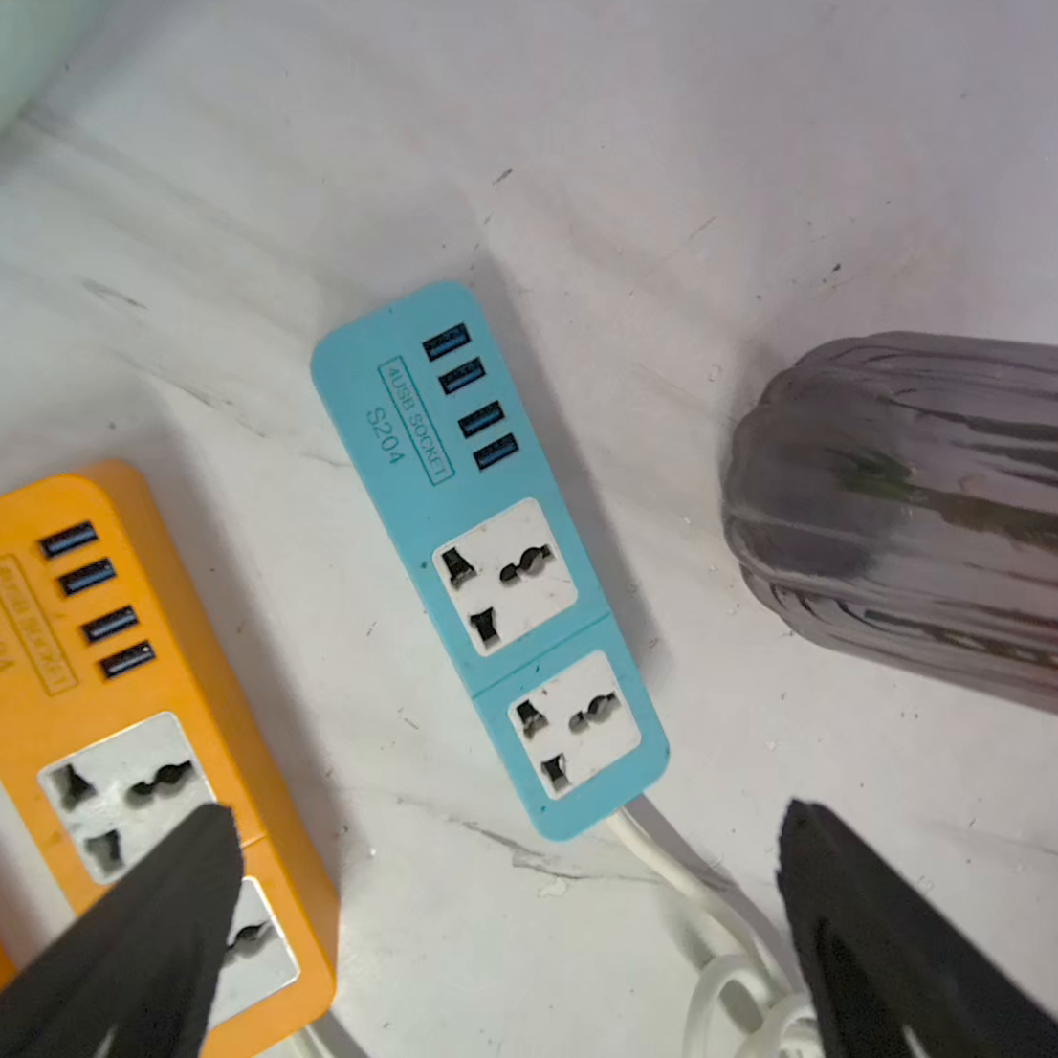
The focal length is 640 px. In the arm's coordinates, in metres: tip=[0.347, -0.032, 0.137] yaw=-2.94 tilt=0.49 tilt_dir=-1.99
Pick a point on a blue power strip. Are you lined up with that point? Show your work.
Blue power strip: at (489, 556)
Going straight down, the gripper lands at: (413, 612)
Gap right in the picture ≈ 0.018 m
Gap up in the picture ≈ 0.022 m
Picture right, in the arm's axes = (cos(yaw), sin(yaw)) = (cos(-2.94), sin(-2.94)) = (-0.980, -0.200)
Picture up, in the arm's axes = (-sin(yaw), cos(yaw)) = (0.200, -0.980)
Move = gap right × picture right + gap up × picture up = 0.018 × (-0.980, -0.200) + 0.022 × (0.200, -0.980) = (-0.013, -0.025) m
Goal = tip + move = (0.347, -0.032) + (-0.013, -0.025) = (0.334, -0.057) m
Length of the move = √((-0.013)² + (-0.025)²) = 0.028 m
Lined up (within 0.02 m)? 0.028 ≥ 0.02, so no
